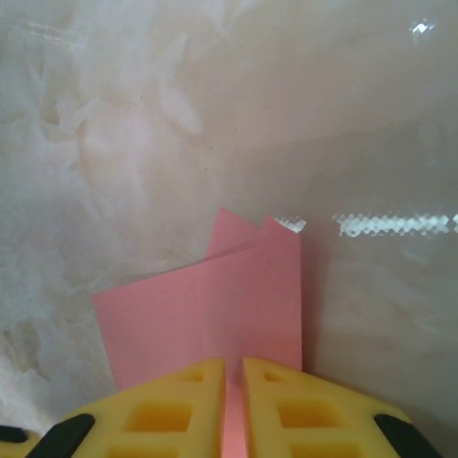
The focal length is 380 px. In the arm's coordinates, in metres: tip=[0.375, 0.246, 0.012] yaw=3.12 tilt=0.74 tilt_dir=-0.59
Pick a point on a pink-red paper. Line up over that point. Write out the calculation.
Pink-red paper: pixel (230, 305)
Spot straight below the gripper: (242, 371)
Error right in the image: about -0.003 m
Error up in the image: about 0.017 m
Image right, in the arm's axes = (cos(yaw), sin(yaw)) = (cos(3.12), sin(3.12)) = (-1.000, 0.022)
Image up, in the arm's axes = (-sin(yaw), cos(yaw)) = (-0.022, -1.000)
Move = error right * image right + error up * image up = -0.003 * (-1.000, 0.022) + 0.017 * (-0.022, -1.000) = (0.003, -0.017) m
New position = tip + move = (0.375, 0.246) + (0.003, -0.017) = (0.378, 0.229) m
Distance to move = sqrt(0.003^2 + (-0.017)^2) = 0.017 m
Lined up before the move (within 0.02 m)? 0.017 < 0.02, so yes
